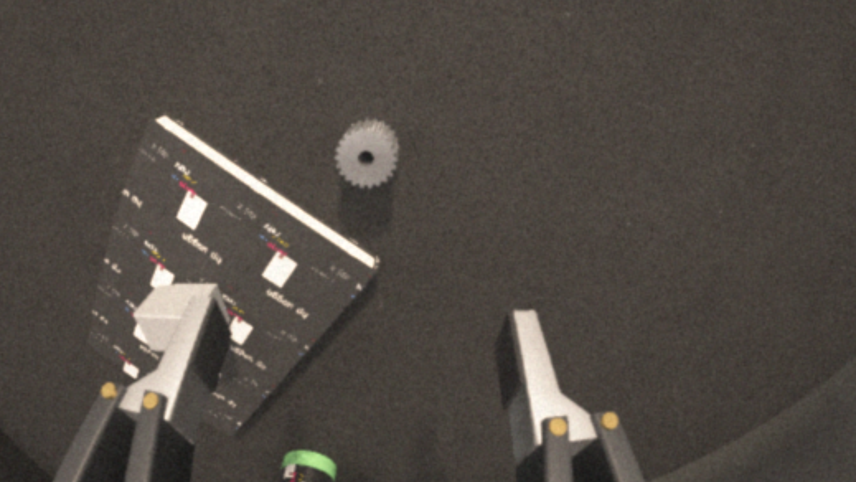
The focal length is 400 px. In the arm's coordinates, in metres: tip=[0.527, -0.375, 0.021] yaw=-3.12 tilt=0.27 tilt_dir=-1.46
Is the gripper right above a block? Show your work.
Block: pixel (169, 311)
Going straight down, the gripper lands at: (381, 203)
Error right in the picture ≈ -0.114 m
Error up in the picture ≈ -0.050 m
Picture right, in the arm's axes = (cos(yaw), sin(yaw)) = (cos(-3.12), sin(-3.12)) = (-1.000, -0.022)
Picture up, in the arm's axes = (-sin(yaw), cos(yaw)) = (0.022, -1.000)
Move = error right · picture right + error up · picture up = -0.114 · (-1.000, -0.022) + (-0.050) · (0.022, -1.000) = (0.113, 0.053) m
Target = tip + move = (0.527, -0.375) + (0.113, 0.053) = (0.640, -0.322) m
Distance to move = √(0.113² + 0.053²) = 0.125 m
Lined up (within 0.02 m)? 0.125 ≥ 0.02, so no
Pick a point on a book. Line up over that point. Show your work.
Book: pixel (231, 248)
Going straight down, the gripper lands at: (381, 203)
Error right in the picture ≈ -0.081 m
Error up in the picture ≈ -0.023 m
Picture right, in the arm's axes = (cos(yaw), sin(yaw)) = (cos(-3.12), sin(-3.12)) = (-1.000, -0.022)
Picture up, in the arm's axes = (-sin(yaw), cos(yaw)) = (0.022, -1.000)
Move = error right · picture right + error up · picture up = -0.081 · (-1.000, -0.022) + (-0.023) · (0.022, -1.000) = (0.080, 0.025) m
Target = tip + move = (0.527, -0.375) + (0.080, 0.025) = (0.607, -0.350) m
Distance to move = √(0.080² + 0.025²) = 0.084 m
Already lined up (within 0.02 m)? 0.084 ≥ 0.02, so no
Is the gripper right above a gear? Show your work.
Gear: pixel (373, 142)
Going straight down, the gripper lands at: (381, 203)
Error right in the picture ≈ -0.002 m
Error up in the picture ≈ 0.038 m
Picture right, in the arm's axes = (cos(yaw), sin(yaw)) = (cos(-3.12), sin(-3.12)) = (-1.000, -0.022)
Picture up, in the arm's axes = (-sin(yaw), cos(yaw)) = (0.022, -1.000)
Move = error right · picture right + error up · picture up = -0.002 · (-1.000, -0.022) + 0.038 · (0.022, -1.000) = (0.003, -0.038) m
Target = tip + move = (0.527, -0.375) + (0.003, -0.038) = (0.530, -0.413) m
Distance to move = √(0.003² + (-0.038)²) = 0.038 m
Lined up (within 0.02 m)? 0.038 ≥ 0.02, so no
